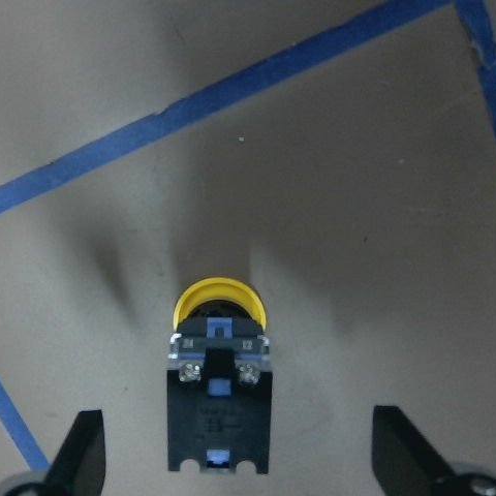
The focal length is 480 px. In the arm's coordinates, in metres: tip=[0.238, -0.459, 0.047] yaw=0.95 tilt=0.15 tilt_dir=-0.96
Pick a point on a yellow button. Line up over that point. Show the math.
Yellow button: at (215, 398)
Where the gripper would land: (235, 421)
Error right in the image: about -0.007 m
Error up in the image: about 0.015 m
Image right, in the arm's axes = (cos(yaw), sin(yaw)) = (cos(0.95), sin(0.95)) = (0.582, 0.813)
Image up, in the arm's axes = (-sin(yaw), cos(yaw)) = (-0.813, 0.582)
Move = error right * image right + error up * image up = -0.007 * (0.582, 0.813) + 0.015 * (-0.813, 0.582) = (-0.016, 0.003) m
Target = tip + move = (0.238, -0.459) + (-0.016, 0.003) = (0.222, -0.456) m
Distance to move = sqrt((-0.016)^2 + 0.003^2) = 0.016 m
Lined up to begin with (within 0.02 m)? 0.016 < 0.02, so yes
